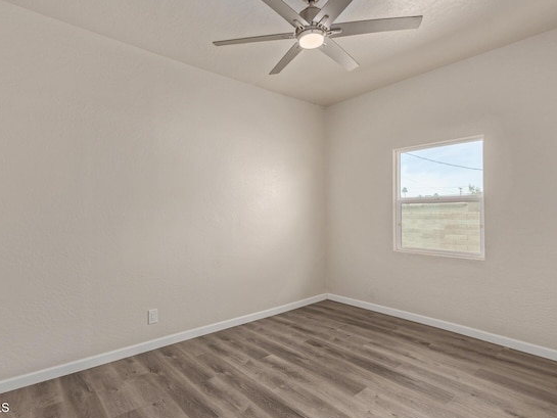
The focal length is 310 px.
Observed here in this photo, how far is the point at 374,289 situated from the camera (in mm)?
4068

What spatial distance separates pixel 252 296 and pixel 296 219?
119cm

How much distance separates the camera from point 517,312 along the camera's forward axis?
2.97 meters

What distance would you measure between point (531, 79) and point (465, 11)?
97 cm

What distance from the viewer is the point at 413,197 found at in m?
3.77

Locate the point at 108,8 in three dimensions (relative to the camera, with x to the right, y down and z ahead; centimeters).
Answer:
(-127, -149, 228)

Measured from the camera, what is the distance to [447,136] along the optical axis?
11.2 ft

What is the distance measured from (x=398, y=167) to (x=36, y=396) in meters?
4.04

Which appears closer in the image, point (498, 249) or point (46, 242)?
point (46, 242)

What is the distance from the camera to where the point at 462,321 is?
3316 mm

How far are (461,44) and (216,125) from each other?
2458 mm

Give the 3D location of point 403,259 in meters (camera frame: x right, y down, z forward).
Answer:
(1.47, 0.59, 3.79)

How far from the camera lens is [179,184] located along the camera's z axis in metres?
3.10

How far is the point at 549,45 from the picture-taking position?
110 inches

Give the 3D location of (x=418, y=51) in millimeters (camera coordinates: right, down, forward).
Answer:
(1327, -1499, 3065)

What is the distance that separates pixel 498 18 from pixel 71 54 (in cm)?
342

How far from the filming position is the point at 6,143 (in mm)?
2169

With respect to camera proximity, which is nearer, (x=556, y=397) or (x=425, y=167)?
(x=556, y=397)

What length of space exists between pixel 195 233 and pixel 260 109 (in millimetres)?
1709

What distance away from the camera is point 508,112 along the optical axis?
301 centimetres

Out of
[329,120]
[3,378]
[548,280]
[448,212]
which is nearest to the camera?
[3,378]

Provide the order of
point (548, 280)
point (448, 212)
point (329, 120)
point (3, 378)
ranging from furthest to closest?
point (329, 120)
point (448, 212)
point (548, 280)
point (3, 378)
